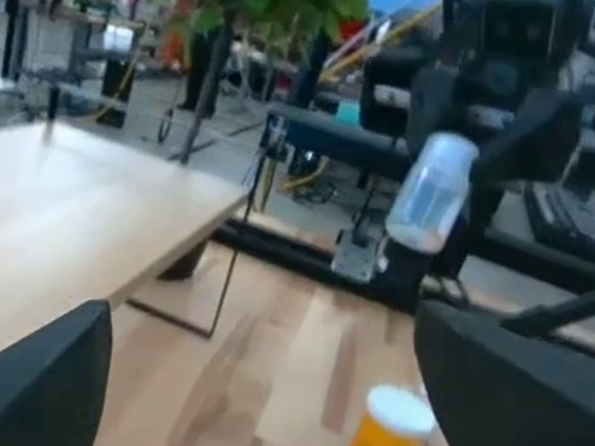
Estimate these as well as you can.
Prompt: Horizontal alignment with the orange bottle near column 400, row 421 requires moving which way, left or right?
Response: Right

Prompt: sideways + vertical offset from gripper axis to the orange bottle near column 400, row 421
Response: 10.8 cm to the right, 18.2 cm down

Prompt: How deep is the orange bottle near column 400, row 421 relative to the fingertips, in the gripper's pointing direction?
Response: 19.6 cm

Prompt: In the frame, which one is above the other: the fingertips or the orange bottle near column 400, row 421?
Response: The fingertips

